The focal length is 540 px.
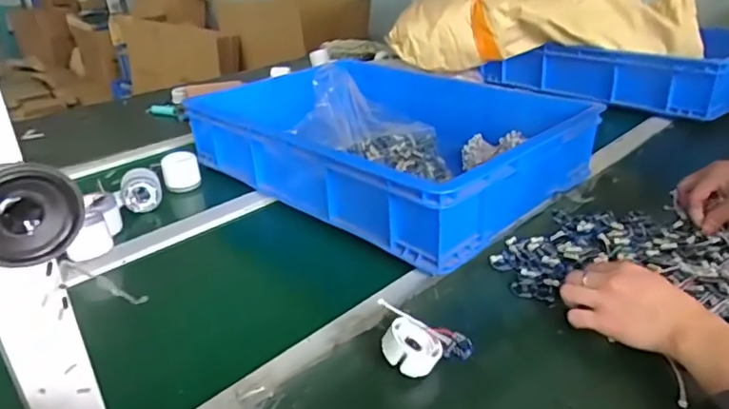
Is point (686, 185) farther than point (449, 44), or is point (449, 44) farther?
point (449, 44)

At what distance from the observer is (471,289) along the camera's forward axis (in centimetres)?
63.3

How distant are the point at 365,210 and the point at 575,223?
0.291 meters

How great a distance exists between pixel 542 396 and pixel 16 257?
1.378 ft

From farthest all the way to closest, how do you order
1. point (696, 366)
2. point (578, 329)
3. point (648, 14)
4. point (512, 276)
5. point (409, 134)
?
point (648, 14) > point (409, 134) > point (512, 276) > point (578, 329) > point (696, 366)

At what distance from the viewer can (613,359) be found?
0.517 meters

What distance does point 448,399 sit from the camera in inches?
19.31

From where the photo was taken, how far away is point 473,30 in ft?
3.932

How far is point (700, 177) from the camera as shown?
0.715 metres

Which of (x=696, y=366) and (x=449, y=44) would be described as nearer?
(x=696, y=366)

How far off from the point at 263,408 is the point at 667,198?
676mm

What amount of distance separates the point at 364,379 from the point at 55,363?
0.265 meters

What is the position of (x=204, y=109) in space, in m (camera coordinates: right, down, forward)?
(-0.275, -0.163, 0.921)

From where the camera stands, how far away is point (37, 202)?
285mm

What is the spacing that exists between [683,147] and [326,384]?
876mm

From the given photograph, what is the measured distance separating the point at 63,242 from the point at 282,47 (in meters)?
2.283

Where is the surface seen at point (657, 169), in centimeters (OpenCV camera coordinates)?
(50.2, -6.0, 92.0)

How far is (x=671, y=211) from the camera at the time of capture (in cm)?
78.8

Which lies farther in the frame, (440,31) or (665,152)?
(440,31)

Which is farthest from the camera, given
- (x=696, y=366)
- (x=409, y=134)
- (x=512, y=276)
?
(x=409, y=134)

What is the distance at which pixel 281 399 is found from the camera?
0.479 metres

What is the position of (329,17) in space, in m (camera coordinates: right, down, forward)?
(-0.151, -0.814, 2.333)

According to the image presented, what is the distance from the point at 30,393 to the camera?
33.5 cm
